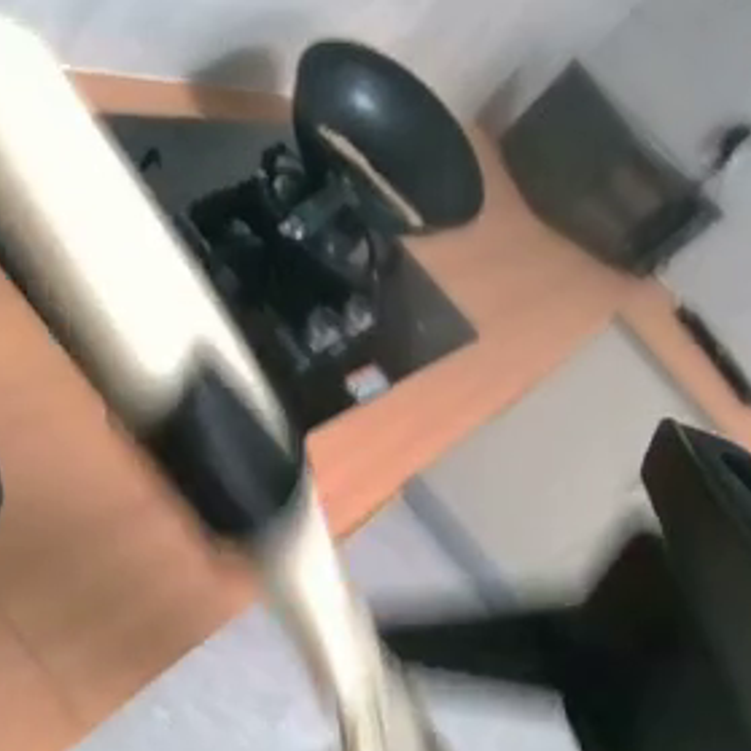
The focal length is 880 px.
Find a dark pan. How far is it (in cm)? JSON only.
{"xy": [386, 135], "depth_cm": 109.9}
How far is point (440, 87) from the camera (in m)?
1.482
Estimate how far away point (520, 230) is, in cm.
148.4
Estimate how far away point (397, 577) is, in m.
2.082
